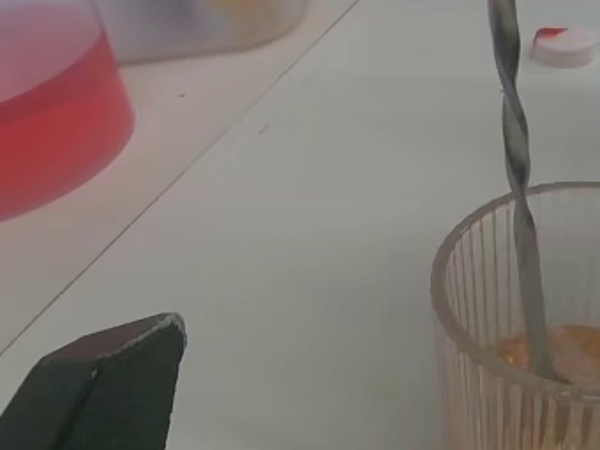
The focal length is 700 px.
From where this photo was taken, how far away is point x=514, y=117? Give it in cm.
about 17.6 centimetres

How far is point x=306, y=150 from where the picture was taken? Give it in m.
about 0.394 metres

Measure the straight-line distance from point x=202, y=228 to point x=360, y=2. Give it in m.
about 0.276 metres

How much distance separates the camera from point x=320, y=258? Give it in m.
about 0.316 metres

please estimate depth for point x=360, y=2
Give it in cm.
about 54.7 centimetres

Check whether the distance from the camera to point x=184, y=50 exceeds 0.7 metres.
no

